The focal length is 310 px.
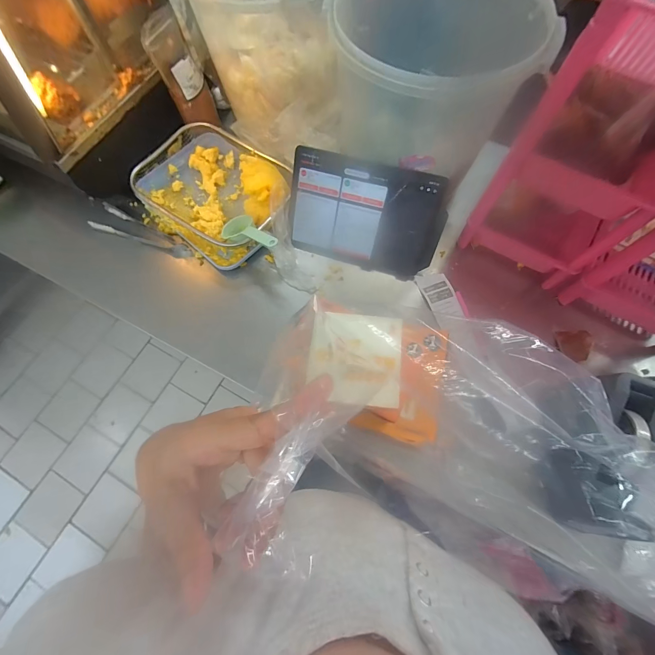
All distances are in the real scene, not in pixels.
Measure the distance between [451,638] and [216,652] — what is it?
12.7 centimetres

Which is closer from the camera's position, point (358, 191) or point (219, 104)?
point (358, 191)

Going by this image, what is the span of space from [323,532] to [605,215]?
0.510m

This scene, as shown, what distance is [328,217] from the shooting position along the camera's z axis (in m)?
0.548

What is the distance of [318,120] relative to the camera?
1.902 feet

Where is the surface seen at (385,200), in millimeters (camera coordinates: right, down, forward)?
(95, -208, 504)

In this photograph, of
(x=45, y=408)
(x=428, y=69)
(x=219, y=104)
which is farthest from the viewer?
(x=45, y=408)

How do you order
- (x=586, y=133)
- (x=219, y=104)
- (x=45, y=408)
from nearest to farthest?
(x=586, y=133) < (x=219, y=104) < (x=45, y=408)

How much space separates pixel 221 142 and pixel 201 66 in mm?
127

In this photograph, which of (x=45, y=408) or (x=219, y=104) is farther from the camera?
(x=45, y=408)

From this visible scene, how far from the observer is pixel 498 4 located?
1.498ft

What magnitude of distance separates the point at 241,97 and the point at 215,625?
2.385 ft

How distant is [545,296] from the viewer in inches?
21.63

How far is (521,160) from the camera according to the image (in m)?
0.410

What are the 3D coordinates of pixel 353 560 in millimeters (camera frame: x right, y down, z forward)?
(17, 151, 200)

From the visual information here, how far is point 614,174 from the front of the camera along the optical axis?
0.428 metres

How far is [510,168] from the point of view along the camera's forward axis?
1.405 ft

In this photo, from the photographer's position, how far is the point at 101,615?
0.161 metres

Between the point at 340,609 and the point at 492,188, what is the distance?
53.6 centimetres

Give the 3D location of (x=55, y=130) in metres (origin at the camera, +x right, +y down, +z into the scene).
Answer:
(-0.427, -0.309, 0.483)

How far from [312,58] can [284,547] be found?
0.688 meters

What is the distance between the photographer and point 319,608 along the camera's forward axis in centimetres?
16.8

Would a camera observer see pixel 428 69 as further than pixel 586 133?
Yes
